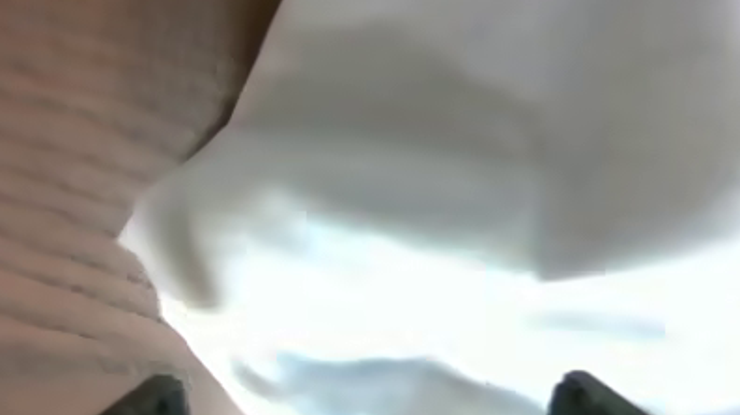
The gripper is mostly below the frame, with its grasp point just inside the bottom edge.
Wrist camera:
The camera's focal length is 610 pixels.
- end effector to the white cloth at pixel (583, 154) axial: 3.7 centimeters
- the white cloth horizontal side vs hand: right
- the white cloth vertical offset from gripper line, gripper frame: up 2.7 centimeters
